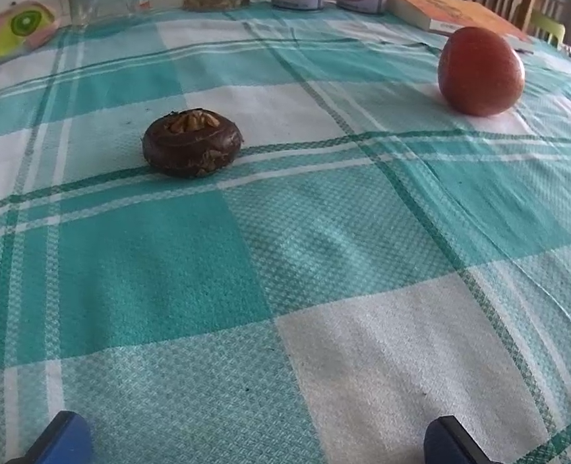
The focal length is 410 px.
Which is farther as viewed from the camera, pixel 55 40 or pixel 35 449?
pixel 55 40

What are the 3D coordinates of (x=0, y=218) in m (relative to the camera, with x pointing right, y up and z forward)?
(-0.132, 0.012, 0.158)

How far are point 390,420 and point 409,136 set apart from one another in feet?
0.551

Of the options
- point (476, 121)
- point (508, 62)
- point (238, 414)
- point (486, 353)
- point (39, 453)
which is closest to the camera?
point (39, 453)

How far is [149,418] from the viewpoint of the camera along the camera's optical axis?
10.4cm

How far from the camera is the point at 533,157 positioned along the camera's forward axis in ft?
0.794

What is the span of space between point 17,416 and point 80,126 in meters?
0.175

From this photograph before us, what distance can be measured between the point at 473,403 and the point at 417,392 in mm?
21

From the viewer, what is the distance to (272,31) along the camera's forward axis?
353 millimetres

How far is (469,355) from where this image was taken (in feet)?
0.419

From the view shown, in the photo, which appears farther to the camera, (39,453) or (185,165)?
(185,165)

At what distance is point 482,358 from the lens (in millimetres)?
127

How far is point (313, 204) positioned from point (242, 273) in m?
0.049

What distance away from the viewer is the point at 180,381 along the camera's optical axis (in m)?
0.114

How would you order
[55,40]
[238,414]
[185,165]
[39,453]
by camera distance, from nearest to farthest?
[39,453]
[238,414]
[185,165]
[55,40]

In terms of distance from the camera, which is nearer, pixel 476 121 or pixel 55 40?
pixel 476 121

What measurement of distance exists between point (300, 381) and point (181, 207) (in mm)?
90

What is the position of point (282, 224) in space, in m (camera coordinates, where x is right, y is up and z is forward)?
(-0.001, 0.003, 0.164)

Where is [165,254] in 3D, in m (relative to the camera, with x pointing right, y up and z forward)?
(-0.045, -0.008, 0.149)

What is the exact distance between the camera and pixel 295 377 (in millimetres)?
118

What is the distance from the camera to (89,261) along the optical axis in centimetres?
14.4

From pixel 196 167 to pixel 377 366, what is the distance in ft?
0.372

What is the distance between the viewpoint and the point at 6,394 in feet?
0.331
